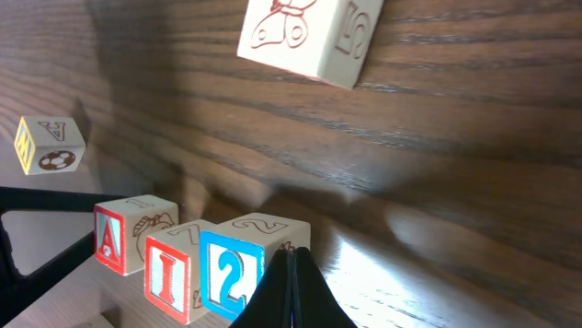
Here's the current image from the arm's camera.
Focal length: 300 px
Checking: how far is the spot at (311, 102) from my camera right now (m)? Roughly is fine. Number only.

0.11

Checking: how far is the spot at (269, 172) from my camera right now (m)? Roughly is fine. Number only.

0.13

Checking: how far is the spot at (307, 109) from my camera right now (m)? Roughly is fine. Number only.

0.11

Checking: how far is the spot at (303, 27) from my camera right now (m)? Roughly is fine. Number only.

0.08

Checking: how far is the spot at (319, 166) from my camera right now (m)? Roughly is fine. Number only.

0.11

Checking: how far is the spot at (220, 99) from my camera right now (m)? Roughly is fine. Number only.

0.14

